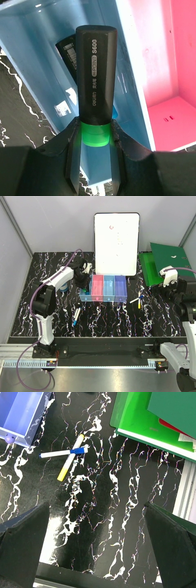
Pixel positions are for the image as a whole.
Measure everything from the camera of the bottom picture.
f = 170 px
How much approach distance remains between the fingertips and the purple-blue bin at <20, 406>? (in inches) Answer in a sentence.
Along the gripper's pointing direction, the purple-blue bin at <20, 406> lies ahead of the fingertips by 12.4 inches.

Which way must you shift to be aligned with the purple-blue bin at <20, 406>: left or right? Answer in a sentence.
Relative to my fingers, the purple-blue bin at <20, 406> is on my left.

